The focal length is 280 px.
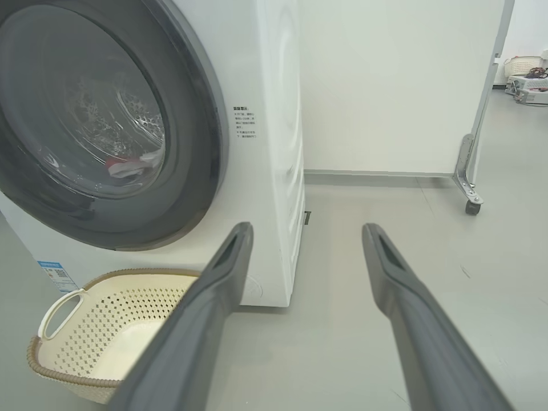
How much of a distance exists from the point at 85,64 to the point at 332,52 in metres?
0.647

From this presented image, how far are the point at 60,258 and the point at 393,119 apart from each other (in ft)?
3.218

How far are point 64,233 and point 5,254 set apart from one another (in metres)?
0.601

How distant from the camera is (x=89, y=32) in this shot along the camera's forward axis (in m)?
0.390

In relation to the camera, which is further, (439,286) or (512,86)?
(512,86)

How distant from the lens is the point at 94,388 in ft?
1.324

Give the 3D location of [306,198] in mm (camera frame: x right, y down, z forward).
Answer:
(121, -25, 1031)

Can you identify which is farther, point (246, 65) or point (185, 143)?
point (185, 143)

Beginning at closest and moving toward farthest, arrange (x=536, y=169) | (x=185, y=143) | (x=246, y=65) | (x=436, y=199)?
1. (x=246, y=65)
2. (x=185, y=143)
3. (x=436, y=199)
4. (x=536, y=169)

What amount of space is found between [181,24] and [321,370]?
585mm

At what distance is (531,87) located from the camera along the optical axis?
2002 millimetres

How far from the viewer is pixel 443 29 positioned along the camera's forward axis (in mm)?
731

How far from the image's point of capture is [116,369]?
554 millimetres

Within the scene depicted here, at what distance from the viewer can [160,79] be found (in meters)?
0.365

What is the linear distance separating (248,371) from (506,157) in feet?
4.616

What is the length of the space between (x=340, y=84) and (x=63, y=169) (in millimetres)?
756

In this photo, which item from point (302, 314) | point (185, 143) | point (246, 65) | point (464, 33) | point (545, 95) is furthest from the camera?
point (545, 95)

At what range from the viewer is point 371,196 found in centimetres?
101.9

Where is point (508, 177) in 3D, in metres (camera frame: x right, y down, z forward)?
(0.937, -0.111, 1.043)

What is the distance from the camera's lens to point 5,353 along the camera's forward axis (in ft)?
1.986

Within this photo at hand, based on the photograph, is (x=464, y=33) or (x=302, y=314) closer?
(x=302, y=314)

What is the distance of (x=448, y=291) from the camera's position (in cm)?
63.6

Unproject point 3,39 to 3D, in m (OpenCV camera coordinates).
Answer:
(-0.385, -0.235, 0.402)
